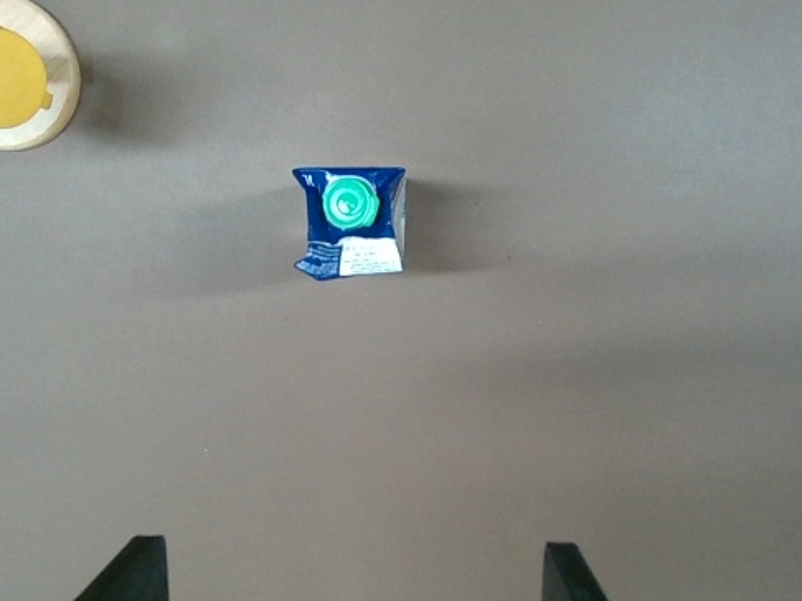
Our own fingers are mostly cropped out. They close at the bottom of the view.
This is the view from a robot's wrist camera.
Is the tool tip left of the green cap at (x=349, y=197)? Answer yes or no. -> no
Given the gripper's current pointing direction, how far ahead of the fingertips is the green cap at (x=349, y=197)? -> Estimated 0.235 metres.
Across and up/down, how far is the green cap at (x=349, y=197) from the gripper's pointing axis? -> The gripper should go 0.019 metres to the left and 0.126 metres up.
